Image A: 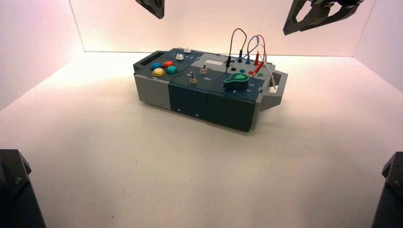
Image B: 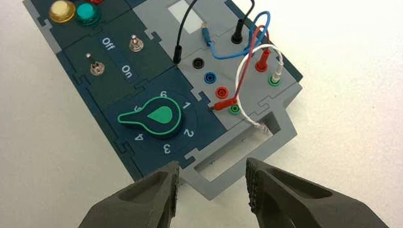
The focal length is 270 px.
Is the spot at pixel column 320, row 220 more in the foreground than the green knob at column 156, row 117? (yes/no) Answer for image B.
yes
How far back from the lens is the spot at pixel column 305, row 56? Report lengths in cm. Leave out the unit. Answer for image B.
41.3
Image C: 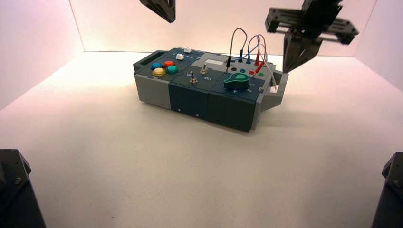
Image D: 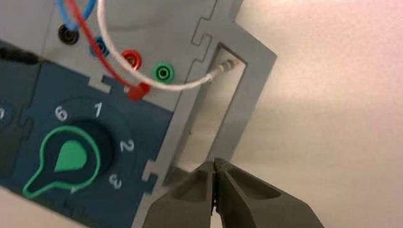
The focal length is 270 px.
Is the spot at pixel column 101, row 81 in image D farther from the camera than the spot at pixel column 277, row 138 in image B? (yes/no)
no
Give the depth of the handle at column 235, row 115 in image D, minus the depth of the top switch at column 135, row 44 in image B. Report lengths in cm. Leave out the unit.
-14.5
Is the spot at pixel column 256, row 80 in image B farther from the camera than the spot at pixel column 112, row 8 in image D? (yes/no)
yes
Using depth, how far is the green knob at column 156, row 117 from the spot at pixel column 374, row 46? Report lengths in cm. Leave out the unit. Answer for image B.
36.1
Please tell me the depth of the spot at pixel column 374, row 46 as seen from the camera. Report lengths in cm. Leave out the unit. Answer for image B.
41.6
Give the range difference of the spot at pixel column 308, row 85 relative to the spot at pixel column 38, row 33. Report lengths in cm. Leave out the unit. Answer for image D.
6.9
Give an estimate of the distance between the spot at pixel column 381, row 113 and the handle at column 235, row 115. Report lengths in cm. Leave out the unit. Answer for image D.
15.9
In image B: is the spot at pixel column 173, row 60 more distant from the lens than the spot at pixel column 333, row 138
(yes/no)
no
